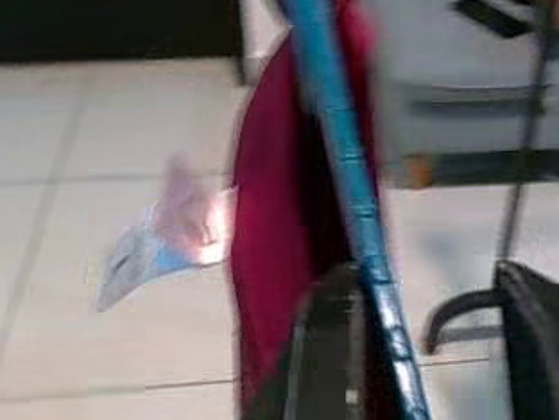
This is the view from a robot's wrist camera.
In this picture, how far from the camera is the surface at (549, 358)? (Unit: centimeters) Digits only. 7.7
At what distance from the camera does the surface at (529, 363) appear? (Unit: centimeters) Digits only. 8.2
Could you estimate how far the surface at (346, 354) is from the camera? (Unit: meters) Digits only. 0.083
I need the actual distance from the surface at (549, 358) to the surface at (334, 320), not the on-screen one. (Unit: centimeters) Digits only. 2.6
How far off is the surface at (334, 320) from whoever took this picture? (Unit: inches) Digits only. 3.5
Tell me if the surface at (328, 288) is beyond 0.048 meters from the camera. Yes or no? yes
